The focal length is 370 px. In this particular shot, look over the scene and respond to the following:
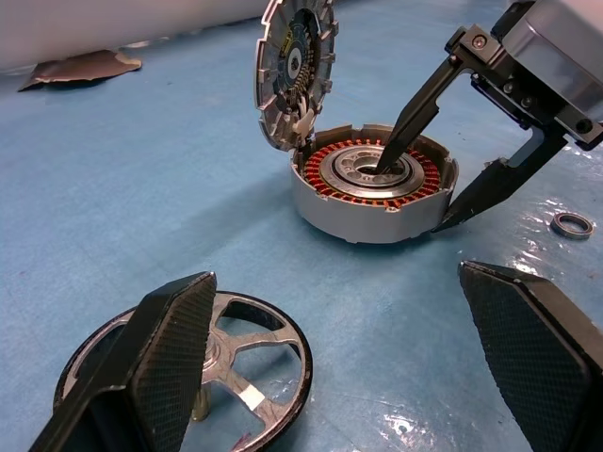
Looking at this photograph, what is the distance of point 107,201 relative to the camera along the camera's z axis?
0.255 meters

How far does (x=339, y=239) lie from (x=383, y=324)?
6.5 cm

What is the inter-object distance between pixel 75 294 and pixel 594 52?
256 millimetres

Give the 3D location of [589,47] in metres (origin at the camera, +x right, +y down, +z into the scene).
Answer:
(0.099, -0.063, 0.125)

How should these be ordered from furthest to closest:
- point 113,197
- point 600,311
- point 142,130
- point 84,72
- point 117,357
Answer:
point 84,72, point 142,130, point 113,197, point 600,311, point 117,357

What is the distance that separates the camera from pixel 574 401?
0.062m

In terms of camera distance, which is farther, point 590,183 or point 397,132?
point 590,183

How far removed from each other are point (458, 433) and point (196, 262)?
0.511 feet

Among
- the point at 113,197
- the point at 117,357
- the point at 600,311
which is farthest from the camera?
the point at 113,197

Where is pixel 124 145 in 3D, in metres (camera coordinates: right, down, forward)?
(-0.147, -0.072, 0.307)

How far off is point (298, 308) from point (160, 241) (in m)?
0.099

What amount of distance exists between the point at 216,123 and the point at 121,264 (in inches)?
6.64

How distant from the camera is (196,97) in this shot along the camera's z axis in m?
0.376

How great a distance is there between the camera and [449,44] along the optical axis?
178 mm

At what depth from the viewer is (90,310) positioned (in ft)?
0.638

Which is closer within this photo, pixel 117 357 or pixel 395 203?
pixel 117 357

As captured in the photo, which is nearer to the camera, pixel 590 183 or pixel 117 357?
pixel 117 357

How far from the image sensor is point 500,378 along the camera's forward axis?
0.086 m

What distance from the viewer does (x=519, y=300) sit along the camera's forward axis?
0.250 ft

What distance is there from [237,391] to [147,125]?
0.276 meters

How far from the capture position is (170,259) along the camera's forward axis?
21.9 centimetres

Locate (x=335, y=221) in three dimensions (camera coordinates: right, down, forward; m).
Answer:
(0.020, -0.005, 0.209)

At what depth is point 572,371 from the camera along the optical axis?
62 millimetres
